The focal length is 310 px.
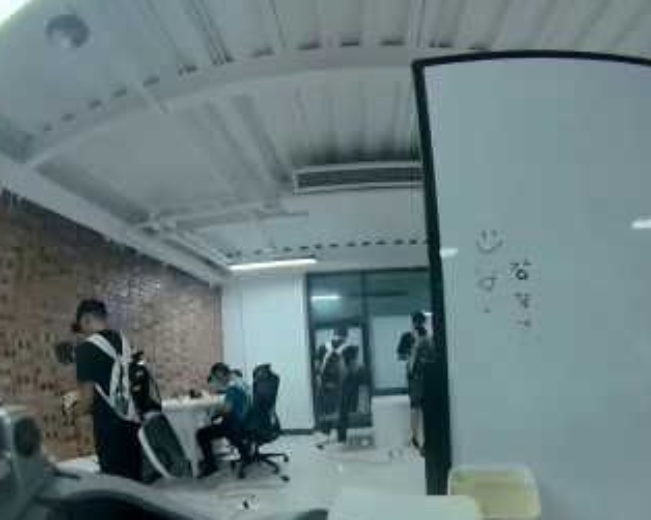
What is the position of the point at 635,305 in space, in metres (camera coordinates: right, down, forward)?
(0.440, 0.034, 0.315)

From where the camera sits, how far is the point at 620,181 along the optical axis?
0.375 meters

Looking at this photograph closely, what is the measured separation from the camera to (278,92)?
85.20 inches

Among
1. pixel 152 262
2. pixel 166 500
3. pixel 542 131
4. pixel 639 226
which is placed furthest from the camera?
pixel 152 262

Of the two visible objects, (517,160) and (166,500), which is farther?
(517,160)

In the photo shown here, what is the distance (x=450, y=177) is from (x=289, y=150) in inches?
97.38

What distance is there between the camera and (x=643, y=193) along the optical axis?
35.4 centimetres

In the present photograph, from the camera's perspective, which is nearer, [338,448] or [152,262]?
[338,448]

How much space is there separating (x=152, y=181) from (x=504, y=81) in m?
3.019

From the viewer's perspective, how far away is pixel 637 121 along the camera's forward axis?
1.277 ft

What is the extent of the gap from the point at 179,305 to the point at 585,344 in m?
4.293

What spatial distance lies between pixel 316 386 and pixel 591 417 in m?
3.595

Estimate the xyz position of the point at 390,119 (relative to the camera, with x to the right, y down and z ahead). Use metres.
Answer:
(0.446, -1.080, 2.376)

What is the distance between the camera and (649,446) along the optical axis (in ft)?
0.781

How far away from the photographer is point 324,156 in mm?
2857

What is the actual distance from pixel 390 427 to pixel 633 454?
3189 millimetres

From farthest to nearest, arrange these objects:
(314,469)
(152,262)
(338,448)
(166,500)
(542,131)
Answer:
(152,262) > (338,448) > (314,469) > (542,131) > (166,500)

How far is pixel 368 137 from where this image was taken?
2.608 meters

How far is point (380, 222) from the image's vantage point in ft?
11.719

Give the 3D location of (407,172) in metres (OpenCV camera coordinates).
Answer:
(0.667, -0.764, 2.692)

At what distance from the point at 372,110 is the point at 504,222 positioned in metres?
2.149

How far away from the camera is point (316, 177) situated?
2766 mm

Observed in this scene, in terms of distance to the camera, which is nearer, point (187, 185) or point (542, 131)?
point (542, 131)
